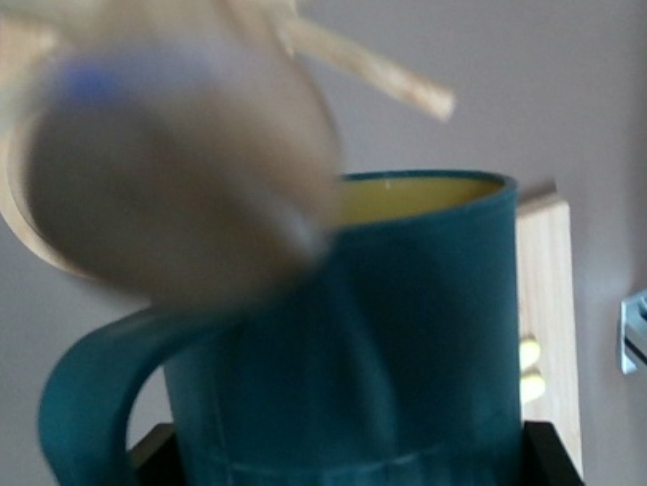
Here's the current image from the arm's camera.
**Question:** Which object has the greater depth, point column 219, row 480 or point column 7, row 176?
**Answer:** point column 7, row 176

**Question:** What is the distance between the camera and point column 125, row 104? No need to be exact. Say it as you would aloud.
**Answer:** eight centimetres

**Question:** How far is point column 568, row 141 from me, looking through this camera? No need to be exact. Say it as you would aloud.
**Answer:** thirty-nine centimetres

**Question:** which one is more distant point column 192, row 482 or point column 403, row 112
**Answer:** point column 403, row 112

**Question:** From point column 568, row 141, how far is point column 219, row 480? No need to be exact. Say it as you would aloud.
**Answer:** thirty-five centimetres

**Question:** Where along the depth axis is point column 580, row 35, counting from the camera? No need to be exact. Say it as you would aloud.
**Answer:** thirty-six centimetres

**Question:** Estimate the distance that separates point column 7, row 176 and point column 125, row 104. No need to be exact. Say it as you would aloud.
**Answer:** twenty-eight centimetres

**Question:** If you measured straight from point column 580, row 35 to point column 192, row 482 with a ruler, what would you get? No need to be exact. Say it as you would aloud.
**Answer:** thirty-five centimetres

